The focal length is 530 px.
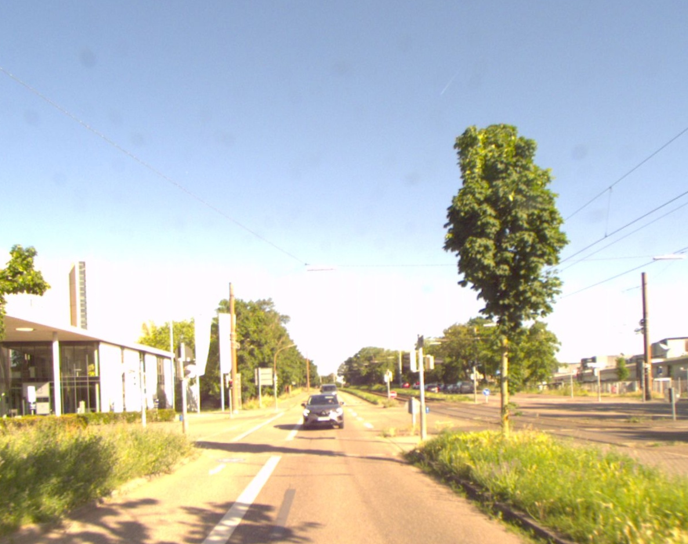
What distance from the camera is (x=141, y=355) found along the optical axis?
60080mm

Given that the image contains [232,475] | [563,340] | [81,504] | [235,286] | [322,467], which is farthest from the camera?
[563,340]

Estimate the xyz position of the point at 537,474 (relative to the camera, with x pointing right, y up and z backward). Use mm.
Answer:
(2835, -2940, -7448)

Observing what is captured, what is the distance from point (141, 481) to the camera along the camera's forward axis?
8879 mm

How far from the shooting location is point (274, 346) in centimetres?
6947

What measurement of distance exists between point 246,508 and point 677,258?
30238 mm

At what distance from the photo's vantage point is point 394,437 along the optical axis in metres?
18.0

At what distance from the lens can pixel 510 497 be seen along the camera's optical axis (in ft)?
21.3

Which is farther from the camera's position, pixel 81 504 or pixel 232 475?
pixel 232 475

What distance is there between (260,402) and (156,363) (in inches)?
650

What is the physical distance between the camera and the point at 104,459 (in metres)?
8.12

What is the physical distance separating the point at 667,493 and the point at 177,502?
270 inches

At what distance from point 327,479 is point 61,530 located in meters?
5.50

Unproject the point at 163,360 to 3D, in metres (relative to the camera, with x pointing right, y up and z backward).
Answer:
(-23.99, -11.48, -67.80)

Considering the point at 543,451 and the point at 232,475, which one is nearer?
the point at 543,451

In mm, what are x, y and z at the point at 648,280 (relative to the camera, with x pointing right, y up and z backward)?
(26086, -1197, -48472)

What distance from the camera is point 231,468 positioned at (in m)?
11.5

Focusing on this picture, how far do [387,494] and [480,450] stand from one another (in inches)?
113

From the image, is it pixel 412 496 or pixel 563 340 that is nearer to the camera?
pixel 412 496

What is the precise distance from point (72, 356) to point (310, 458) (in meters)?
48.0

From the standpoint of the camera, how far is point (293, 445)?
55.1ft

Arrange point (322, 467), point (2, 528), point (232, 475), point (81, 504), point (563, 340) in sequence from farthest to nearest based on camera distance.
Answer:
point (563, 340) → point (322, 467) → point (232, 475) → point (81, 504) → point (2, 528)

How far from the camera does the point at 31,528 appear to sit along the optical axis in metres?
4.87
